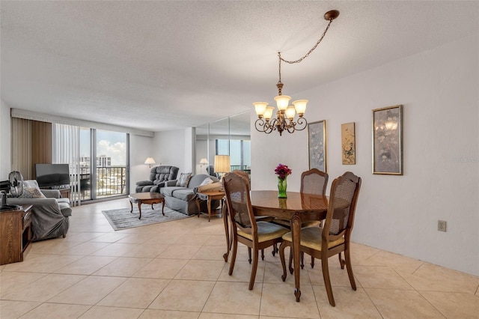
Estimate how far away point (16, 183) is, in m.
3.43
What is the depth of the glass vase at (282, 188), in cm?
258.4
